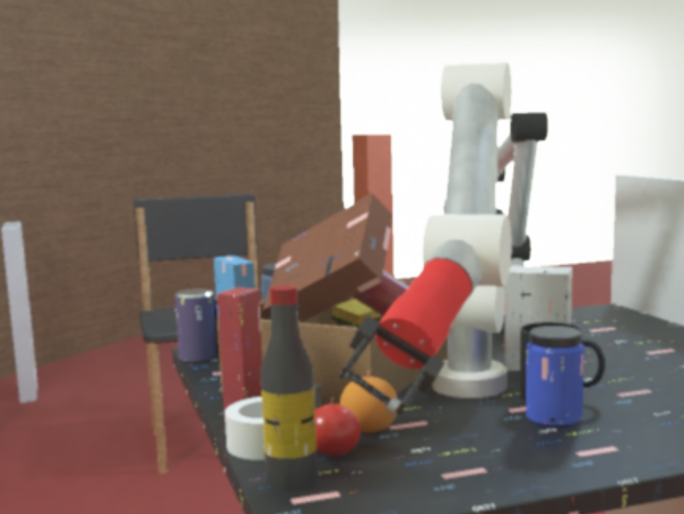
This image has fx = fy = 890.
Depth-wise, the can at (x=196, y=325) or the jar at (x=555, y=376): which comes first? Answer in a sentence.
Between the can at (x=196, y=325) and the jar at (x=555, y=376), the lens is nearest to the jar.
Depth-wise, the spot at pixel (x=270, y=276) or the box at (x=334, y=257): which comes first? Answer in a sentence.
Between the spot at pixel (x=270, y=276) and the box at (x=334, y=257), the lens is nearest to the box at (x=334, y=257).
Depth-wise, the spot at pixel (x=311, y=372) or the spot at pixel (x=304, y=314): which comes first? Answer in a sentence.
Between the spot at pixel (x=311, y=372) and the spot at pixel (x=304, y=314), the lens is nearest to the spot at pixel (x=311, y=372).
Depth-wise, the spot at pixel (x=484, y=87) or the spot at pixel (x=210, y=333): which comes first? Answer in a sentence.
Between the spot at pixel (x=484, y=87) and the spot at pixel (x=210, y=333), the lens is nearest to the spot at pixel (x=484, y=87).
